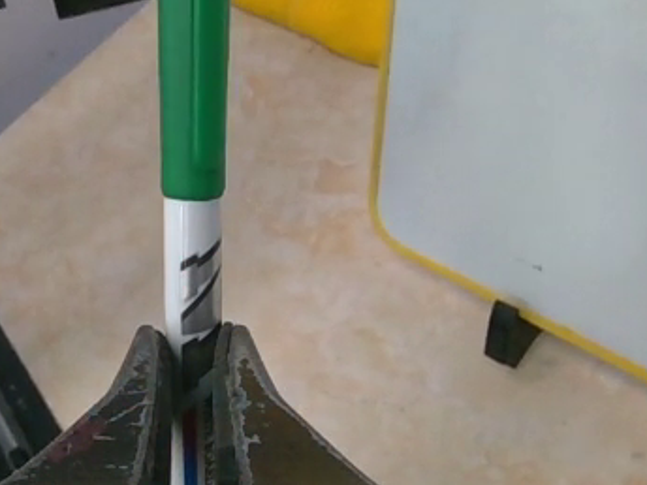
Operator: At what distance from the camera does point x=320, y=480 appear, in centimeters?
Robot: Approx. 8.1 cm.
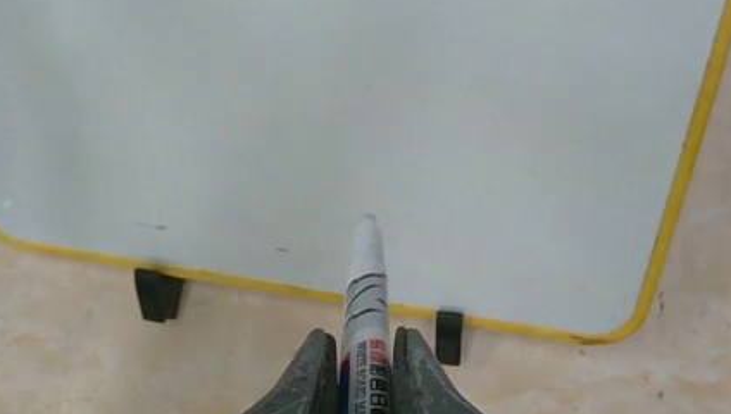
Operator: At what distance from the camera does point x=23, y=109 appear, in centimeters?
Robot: Approx. 35.8 cm.
